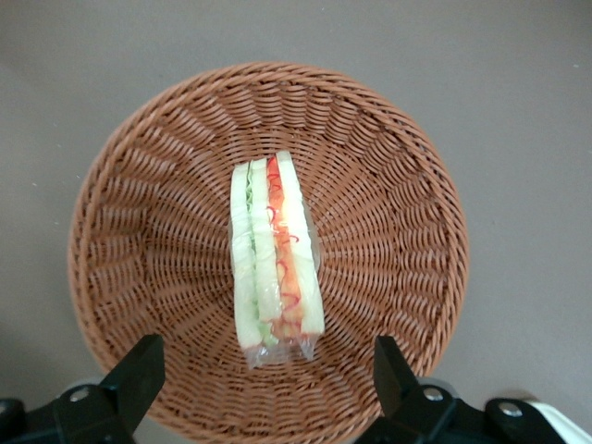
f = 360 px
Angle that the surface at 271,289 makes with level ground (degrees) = 37
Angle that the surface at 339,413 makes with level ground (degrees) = 54
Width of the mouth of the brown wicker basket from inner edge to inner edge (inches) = 11
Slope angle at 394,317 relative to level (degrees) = 61
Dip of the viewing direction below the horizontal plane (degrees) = 85
